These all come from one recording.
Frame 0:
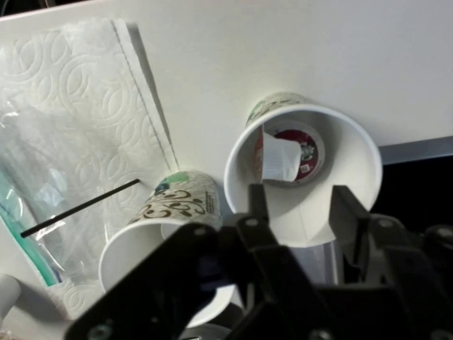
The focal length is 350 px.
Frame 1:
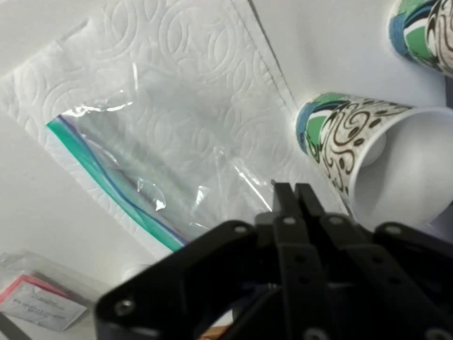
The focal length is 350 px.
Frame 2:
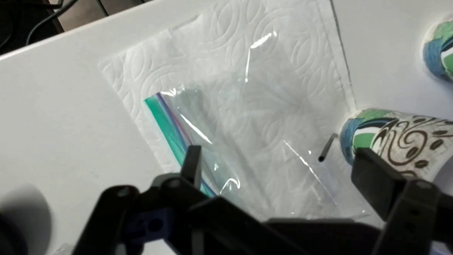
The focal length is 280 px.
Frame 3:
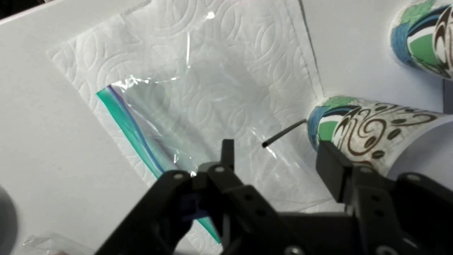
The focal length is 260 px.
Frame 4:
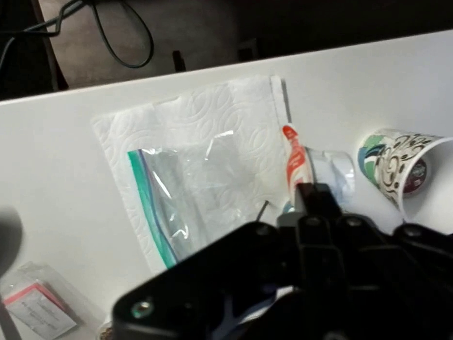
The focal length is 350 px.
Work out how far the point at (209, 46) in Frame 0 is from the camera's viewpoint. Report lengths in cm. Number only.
27.7
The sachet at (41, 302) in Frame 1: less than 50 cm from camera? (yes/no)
yes
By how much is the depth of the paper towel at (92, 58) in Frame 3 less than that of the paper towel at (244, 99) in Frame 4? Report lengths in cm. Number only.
16.3
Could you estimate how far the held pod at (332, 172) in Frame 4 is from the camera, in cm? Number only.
17.1
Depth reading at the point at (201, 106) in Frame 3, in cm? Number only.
22.4
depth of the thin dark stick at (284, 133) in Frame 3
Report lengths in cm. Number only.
24.9
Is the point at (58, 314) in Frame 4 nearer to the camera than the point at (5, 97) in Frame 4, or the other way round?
point at (58, 314) in Frame 4
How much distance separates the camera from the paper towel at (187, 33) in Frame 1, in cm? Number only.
25.0
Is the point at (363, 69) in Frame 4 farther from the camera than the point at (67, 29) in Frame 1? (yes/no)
yes
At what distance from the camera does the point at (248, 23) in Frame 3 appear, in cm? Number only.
20.6
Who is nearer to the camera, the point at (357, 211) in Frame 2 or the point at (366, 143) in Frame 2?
point at (366, 143) in Frame 2
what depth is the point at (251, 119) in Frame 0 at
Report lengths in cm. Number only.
22.8
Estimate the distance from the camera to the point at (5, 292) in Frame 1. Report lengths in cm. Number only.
30.0
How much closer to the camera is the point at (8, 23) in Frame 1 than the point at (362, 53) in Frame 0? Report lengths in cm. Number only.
4.9
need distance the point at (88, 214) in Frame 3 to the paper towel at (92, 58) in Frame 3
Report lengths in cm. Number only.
14.6
